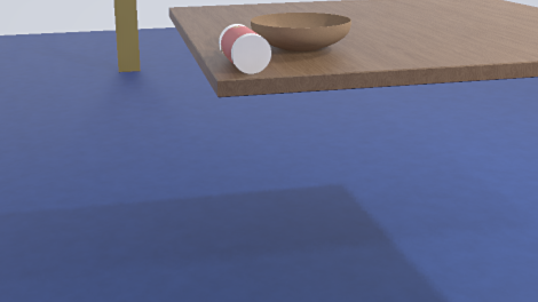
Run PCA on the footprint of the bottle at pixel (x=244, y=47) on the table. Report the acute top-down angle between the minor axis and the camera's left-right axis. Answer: About 16°
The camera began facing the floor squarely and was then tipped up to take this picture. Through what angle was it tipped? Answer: About 70°
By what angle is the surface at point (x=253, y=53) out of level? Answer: About 90°
